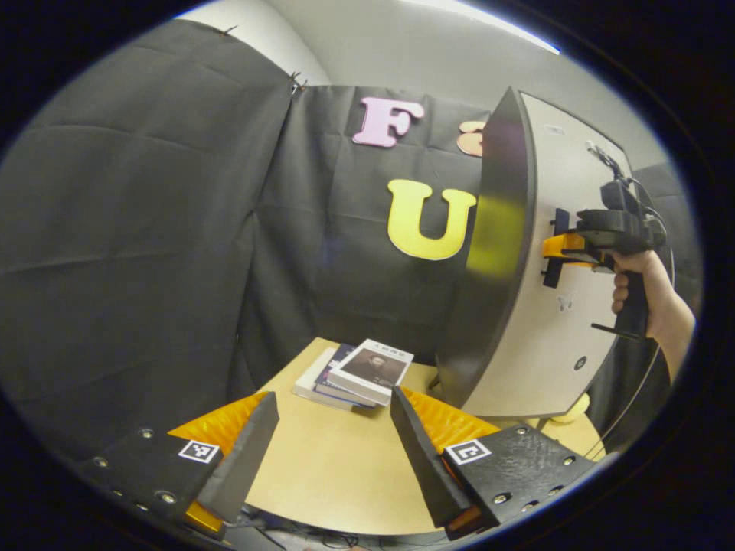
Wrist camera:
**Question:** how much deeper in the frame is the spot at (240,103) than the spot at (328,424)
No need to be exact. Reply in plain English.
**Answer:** Estimated 14cm.

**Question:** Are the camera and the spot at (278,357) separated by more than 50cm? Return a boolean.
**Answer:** true

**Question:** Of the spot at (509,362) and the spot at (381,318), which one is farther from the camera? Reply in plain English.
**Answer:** The spot at (381,318) is further.

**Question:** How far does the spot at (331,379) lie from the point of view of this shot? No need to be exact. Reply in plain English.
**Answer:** It's about 56cm away.

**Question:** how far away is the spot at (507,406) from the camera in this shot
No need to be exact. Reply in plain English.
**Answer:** Its depth is about 41cm.

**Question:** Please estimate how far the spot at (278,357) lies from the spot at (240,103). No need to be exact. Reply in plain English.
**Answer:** 124cm

